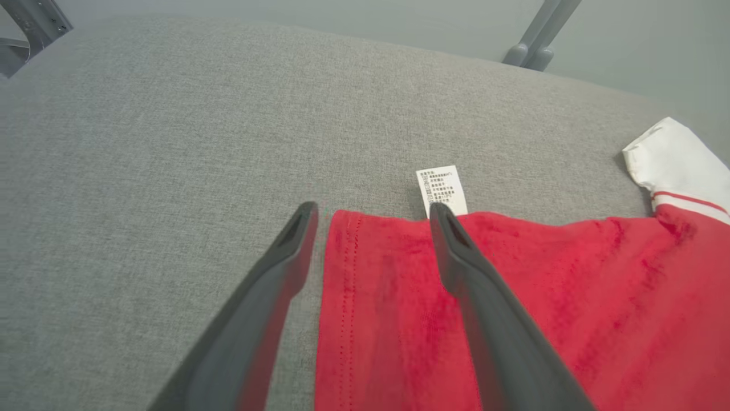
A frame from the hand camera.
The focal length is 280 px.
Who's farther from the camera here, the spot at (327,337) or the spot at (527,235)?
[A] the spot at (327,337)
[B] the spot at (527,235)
[B] the spot at (527,235)
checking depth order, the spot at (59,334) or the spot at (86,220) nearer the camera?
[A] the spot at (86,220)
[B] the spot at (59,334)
[B] the spot at (59,334)
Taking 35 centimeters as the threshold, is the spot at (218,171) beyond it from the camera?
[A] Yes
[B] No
[B] No
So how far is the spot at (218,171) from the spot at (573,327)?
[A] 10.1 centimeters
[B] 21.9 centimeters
[B] 21.9 centimeters
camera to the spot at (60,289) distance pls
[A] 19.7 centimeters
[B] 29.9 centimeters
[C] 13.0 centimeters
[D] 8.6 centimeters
[C] 13.0 centimeters
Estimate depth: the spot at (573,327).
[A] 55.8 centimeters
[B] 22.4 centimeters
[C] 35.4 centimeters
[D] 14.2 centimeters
[D] 14.2 centimeters
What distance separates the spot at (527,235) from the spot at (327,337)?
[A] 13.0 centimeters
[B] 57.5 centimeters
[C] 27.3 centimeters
[A] 13.0 centimeters
